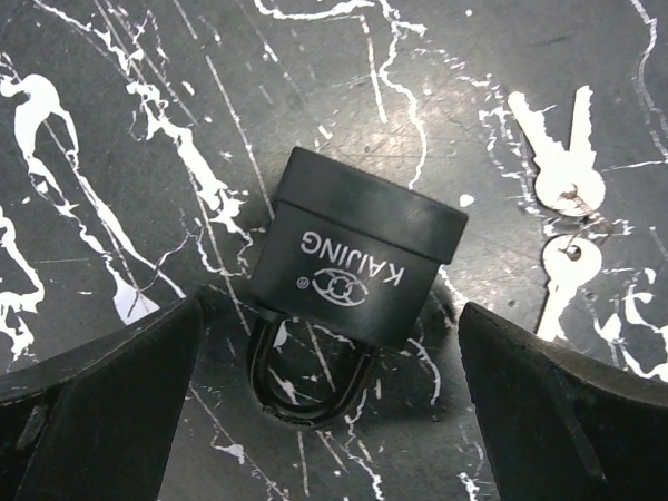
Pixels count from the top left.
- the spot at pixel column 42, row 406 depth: 7.0 centimeters.
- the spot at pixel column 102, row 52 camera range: 14.4 centimeters.
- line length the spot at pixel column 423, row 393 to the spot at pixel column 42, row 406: 12.4 centimeters.
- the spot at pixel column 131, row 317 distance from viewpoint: 15.2 centimeters.
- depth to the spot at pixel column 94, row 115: 14.6 centimeters.
